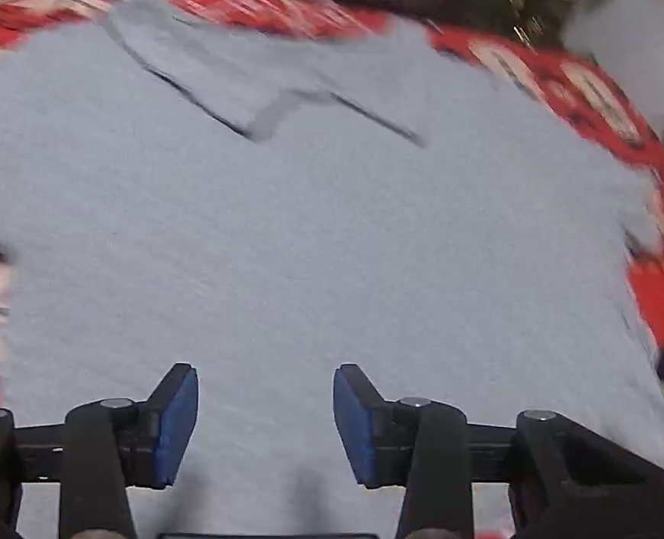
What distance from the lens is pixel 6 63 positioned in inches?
12.88

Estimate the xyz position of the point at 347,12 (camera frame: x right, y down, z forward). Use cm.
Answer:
(2.0, -25.3, 52.4)

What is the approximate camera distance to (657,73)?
1.201 meters

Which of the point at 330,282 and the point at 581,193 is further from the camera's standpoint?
the point at 581,193

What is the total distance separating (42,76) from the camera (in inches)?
12.91

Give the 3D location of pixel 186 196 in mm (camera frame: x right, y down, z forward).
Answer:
(-80, -40, 306)

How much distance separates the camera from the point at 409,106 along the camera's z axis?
416 mm

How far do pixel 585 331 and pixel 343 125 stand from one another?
8.35 inches

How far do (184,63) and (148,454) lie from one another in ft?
1.116

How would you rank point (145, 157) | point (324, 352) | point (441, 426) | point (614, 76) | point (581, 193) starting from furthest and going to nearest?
point (614, 76) > point (581, 193) > point (145, 157) > point (324, 352) > point (441, 426)

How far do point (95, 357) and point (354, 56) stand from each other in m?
0.322

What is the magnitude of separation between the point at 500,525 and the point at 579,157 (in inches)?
13.26

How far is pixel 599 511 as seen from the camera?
0.216 feet

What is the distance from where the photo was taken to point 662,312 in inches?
14.81

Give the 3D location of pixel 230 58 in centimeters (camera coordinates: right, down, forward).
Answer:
(-7.1, -15.2, 38.6)

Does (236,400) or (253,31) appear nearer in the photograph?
(236,400)

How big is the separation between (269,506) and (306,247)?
0.465ft

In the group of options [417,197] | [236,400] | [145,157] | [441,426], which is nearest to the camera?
[441,426]

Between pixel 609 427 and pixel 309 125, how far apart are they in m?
0.270

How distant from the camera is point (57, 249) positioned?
0.844 ft

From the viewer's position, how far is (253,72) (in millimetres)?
386

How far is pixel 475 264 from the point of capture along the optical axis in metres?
0.339
